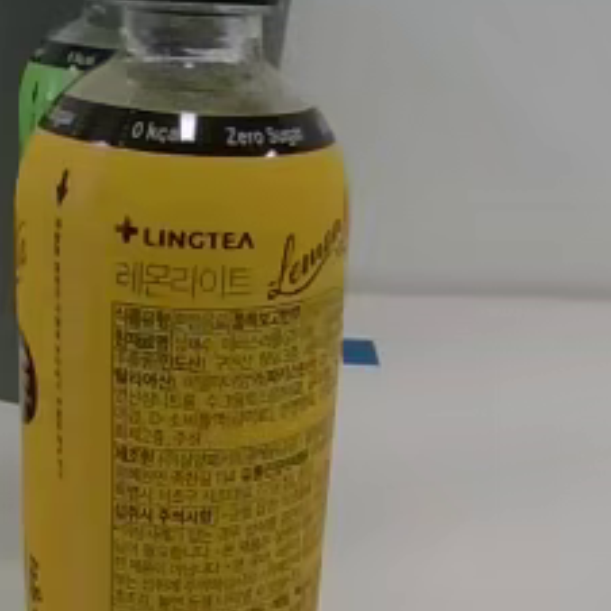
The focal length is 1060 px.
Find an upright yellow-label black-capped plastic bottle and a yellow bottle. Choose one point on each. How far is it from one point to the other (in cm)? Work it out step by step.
Upright yellow-label black-capped plastic bottle: pixel (174, 406), depth ≈ 18.4 cm
Yellow bottle: pixel (179, 490), depth ≈ 19.0 cm
Gap in the image plane ≈ 1.5 cm
Depth gap = 19.0 − 18.4 = 0.6 cm
Total distance = √(gap in the image plane² + depth gap²) = √(1.5² + 0.6²) = 1.6 cm
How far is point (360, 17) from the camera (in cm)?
58.8
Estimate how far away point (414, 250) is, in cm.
64.8
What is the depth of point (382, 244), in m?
0.646
